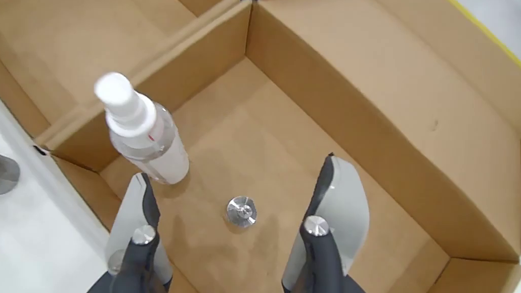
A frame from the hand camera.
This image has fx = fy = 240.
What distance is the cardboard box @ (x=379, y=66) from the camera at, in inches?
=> 8.7 in
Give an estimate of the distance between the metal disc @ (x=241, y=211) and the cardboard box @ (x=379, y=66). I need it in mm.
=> 190 mm
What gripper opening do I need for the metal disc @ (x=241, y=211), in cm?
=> 2.8 cm
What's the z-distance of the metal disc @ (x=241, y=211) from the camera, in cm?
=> 22.1 cm
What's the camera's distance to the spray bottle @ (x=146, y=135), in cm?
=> 13.3 cm
